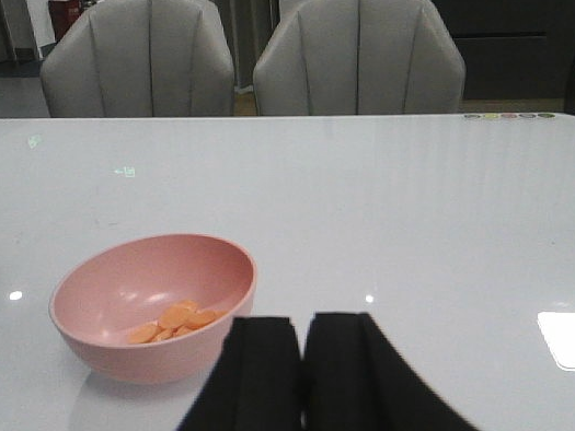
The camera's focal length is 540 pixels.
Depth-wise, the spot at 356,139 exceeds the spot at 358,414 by 70.5 cm.
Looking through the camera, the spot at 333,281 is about 46.0 cm away.
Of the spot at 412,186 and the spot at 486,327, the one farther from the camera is the spot at 412,186.
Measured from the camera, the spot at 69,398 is 35.6 cm away.
